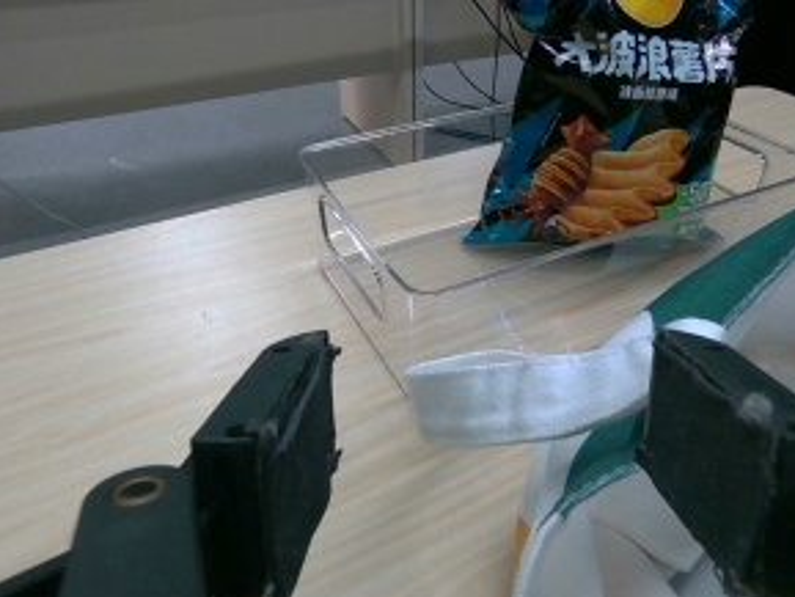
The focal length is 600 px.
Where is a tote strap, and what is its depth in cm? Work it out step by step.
Pixel: (496, 397)
Endpoints: (529, 353), (548, 439)
Apparent span = √((548 − 529)² + (439 − 353)²) = 88 px
True span ≈ 2.4 cm
Depth = focal length × true span / apparent span = 600 × 2.4 / 88 = 16.4 cm
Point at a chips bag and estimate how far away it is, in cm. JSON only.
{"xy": [625, 83], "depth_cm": 30.7}
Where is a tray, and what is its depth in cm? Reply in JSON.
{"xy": [444, 298], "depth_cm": 24.5}
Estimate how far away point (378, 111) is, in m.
1.873
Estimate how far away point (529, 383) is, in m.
0.167
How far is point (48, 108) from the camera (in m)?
1.284
